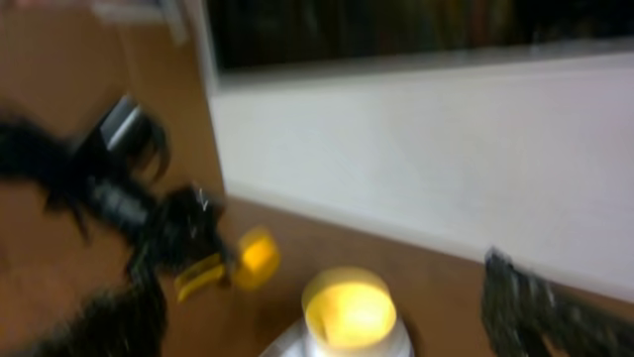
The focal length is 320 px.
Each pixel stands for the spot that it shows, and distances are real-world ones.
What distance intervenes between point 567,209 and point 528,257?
4.53 inches

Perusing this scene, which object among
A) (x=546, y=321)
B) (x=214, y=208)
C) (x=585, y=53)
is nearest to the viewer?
(x=546, y=321)

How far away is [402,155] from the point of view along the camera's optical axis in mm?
691

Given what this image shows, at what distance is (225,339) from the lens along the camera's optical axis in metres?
0.50

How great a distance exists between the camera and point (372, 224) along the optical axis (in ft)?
2.58

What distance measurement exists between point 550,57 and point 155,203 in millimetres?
595

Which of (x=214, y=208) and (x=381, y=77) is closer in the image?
(x=214, y=208)

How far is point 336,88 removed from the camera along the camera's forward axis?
74.5 cm

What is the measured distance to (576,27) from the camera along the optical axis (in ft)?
1.71

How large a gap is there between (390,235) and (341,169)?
0.20m

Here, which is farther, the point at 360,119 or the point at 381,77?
the point at 360,119

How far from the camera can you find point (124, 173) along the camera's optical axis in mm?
338

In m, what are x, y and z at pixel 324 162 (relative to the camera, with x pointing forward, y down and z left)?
(0.841, -0.038, -0.027)

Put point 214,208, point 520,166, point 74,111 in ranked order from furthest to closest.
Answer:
point 74,111, point 520,166, point 214,208

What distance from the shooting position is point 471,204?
0.63 m

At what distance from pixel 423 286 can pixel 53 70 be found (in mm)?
941

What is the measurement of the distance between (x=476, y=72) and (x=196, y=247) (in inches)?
20.66

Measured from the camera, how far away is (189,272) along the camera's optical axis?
1.078ft

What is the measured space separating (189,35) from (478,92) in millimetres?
857

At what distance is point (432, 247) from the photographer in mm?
665

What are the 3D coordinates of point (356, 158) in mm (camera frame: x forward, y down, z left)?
(771, -45, -101)

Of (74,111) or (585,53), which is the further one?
(74,111)

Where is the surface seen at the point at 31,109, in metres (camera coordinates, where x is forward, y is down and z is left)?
(0.733, -0.155, 0.651)
